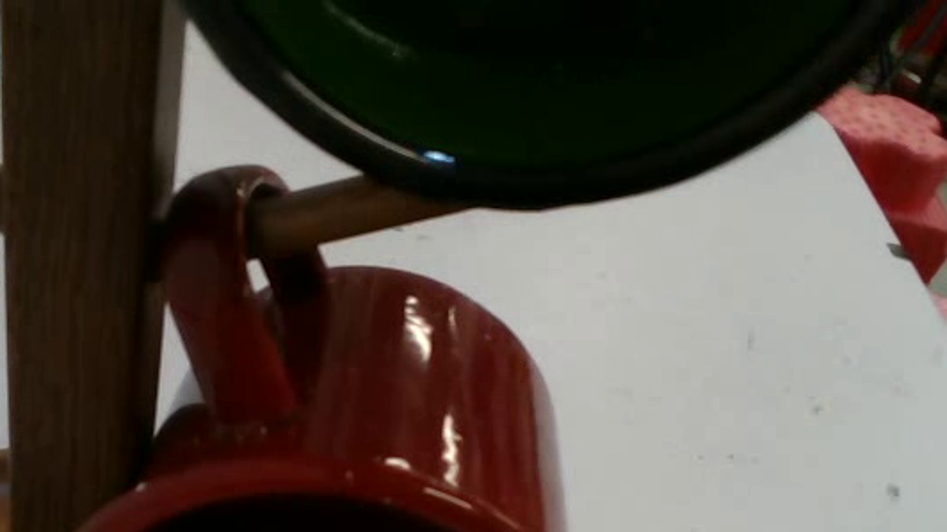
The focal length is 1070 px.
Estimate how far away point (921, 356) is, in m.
0.494
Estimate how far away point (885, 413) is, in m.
0.451
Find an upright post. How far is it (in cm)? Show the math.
Position in the image: (84, 266)
Endpoints: (7, 341), (158, 340)
Size in pixels = √((158 − 7)² + (341 − 340)²) = 151 px
Real size ≈ 2.6 cm
Distance = focal length × real size ÷ size in pixels = 1070 × 2.6 ÷ 151 = 18.4 cm
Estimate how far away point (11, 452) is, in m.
0.206
